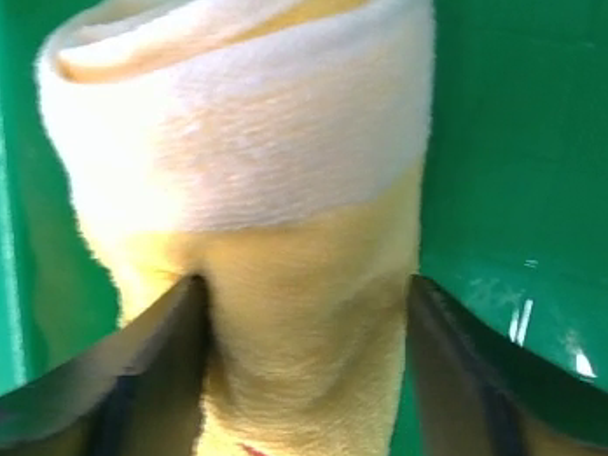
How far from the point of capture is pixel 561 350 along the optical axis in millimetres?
164

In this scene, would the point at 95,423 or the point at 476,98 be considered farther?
the point at 476,98

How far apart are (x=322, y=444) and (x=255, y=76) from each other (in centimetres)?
7.5

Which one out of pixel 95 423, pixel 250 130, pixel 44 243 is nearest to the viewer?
pixel 95 423

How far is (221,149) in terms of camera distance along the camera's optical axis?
4.41 inches

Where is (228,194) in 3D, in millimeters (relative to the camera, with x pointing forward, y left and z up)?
(116, 13, 6)

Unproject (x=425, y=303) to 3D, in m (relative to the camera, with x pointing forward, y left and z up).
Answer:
(0.127, -0.023, -0.014)

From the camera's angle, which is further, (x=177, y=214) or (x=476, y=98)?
(x=476, y=98)

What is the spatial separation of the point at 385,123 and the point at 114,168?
0.05m

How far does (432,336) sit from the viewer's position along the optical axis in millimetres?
117

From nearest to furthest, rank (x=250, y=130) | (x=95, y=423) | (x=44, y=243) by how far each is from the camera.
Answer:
(x=95, y=423)
(x=250, y=130)
(x=44, y=243)

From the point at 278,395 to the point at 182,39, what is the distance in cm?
6.9

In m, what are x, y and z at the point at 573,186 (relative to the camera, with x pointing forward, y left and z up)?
(0.149, -0.059, 0.009)

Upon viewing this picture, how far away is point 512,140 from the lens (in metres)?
0.15

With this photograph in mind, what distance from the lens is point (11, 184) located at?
12.4 centimetres

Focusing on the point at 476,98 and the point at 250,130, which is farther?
the point at 476,98

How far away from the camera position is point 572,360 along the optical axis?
16.4cm

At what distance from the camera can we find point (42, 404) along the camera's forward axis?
0.267 ft

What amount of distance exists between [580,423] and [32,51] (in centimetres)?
10.5

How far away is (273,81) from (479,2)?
0.06m

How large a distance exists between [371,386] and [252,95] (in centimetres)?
6.7

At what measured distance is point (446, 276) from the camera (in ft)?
0.55

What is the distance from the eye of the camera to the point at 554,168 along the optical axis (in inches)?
5.88
